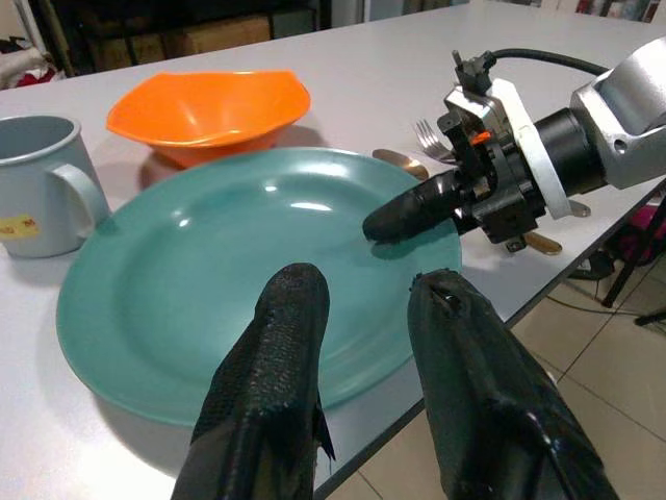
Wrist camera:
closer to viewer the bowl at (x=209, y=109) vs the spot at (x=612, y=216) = the spot at (x=612, y=216)
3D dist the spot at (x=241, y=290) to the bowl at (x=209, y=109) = 247 mm
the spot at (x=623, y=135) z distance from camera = 195 mm
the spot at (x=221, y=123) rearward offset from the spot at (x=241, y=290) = 170 mm
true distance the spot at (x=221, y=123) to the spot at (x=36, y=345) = 271 mm
